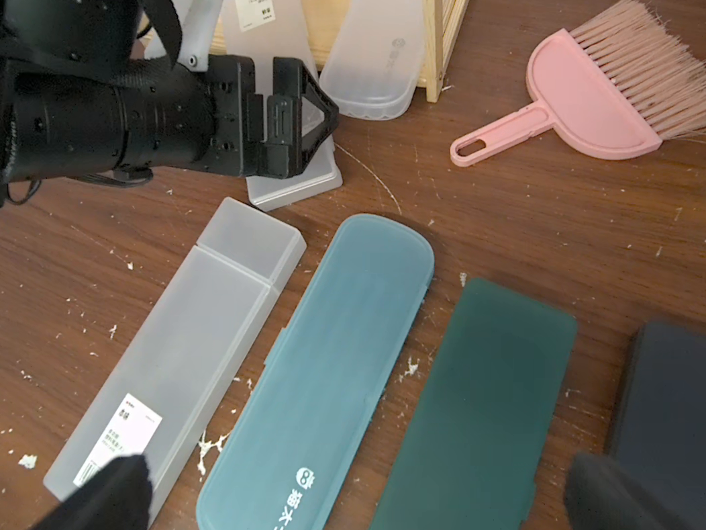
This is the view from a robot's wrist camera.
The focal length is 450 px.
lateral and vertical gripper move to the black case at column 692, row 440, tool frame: Right: 18 cm, then down: 11 cm.
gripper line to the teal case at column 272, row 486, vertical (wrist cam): Down: 16 cm.
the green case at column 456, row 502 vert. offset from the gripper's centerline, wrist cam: Down: 15 cm.
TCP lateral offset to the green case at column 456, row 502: Right: 6 cm.
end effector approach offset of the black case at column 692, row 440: 10 cm.
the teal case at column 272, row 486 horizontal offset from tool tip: Left: 4 cm.
